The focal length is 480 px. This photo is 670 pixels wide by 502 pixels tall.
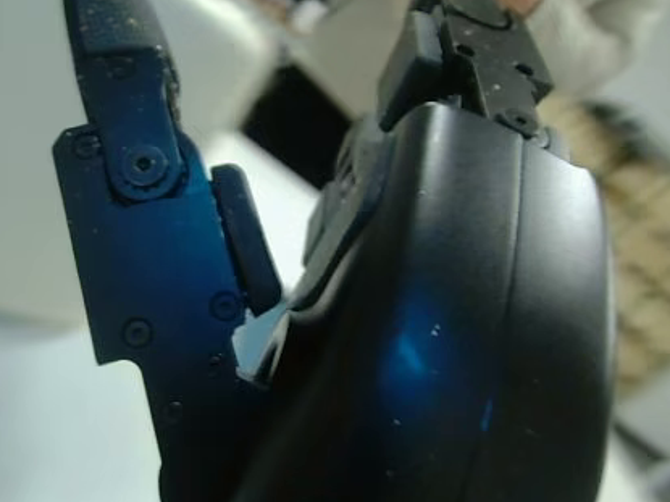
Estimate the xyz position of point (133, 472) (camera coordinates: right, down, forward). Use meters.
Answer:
(-0.080, 0.088, 0.191)

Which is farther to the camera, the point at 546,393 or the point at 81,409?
the point at 81,409

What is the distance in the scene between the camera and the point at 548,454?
0.06 metres

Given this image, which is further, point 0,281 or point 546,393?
point 0,281

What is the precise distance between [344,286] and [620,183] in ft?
10.90

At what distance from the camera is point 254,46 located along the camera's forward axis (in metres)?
0.16

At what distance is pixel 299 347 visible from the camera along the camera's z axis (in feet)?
0.22

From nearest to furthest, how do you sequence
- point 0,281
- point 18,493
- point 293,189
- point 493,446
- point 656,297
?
1. point 493,446
2. point 18,493
3. point 0,281
4. point 293,189
5. point 656,297

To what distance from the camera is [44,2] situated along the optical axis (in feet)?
0.42

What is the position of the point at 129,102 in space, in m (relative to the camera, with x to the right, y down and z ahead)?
(-0.032, -0.023, 0.072)

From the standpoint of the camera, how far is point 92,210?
0.231 ft

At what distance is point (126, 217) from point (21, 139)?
0.12 m

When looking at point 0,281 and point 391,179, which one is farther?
point 0,281

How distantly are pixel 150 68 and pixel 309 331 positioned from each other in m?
0.05

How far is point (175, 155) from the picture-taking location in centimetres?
7.2

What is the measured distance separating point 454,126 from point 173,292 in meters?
0.05

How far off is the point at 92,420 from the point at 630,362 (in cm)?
368.8

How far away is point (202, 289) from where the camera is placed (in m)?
0.07

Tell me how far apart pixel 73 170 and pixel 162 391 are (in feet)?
0.12

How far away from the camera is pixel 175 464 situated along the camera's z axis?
6.7cm

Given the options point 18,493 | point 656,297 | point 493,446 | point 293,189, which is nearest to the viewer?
point 493,446

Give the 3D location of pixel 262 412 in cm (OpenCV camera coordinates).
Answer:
(-1.0, 2.2, 6.8)

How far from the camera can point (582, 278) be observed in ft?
0.22
